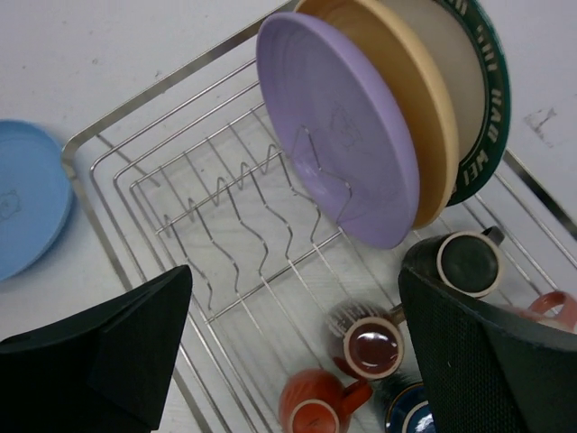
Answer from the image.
[request] From the camera's view, is the brown mug at (370, 346) to the left of my hand? Return a boolean.
[reply] false
[request] Up or down in the image: which way must the tan plate at (406, 90) move to reach the brown mug at (370, 346)?
[reply] down
[request] Which sideways direction should the gripper take to stay clear of the blue mug at (410, 416)?
[reply] left
[request] So in this frame, is the orange mug at (315, 410) off to the right or the left of the gripper?
[reply] right
[request] The camera is staying still. Which way should the black mug at (469, 262) move so it's centred from side to side in the photo?
[reply] left
[request] Is the tan plate at (406, 90) located right or left of the gripper in the camera view?
[reply] right
[request] With fingertips that can travel 200 mm in a straight line, would the gripper manage to reach the dish rack at (181, 172)? Return a boolean.
[reply] false
[request] Which way do you shift the gripper sideways to widen the gap between it and the lavender plate at (343, 135)?
[reply] left
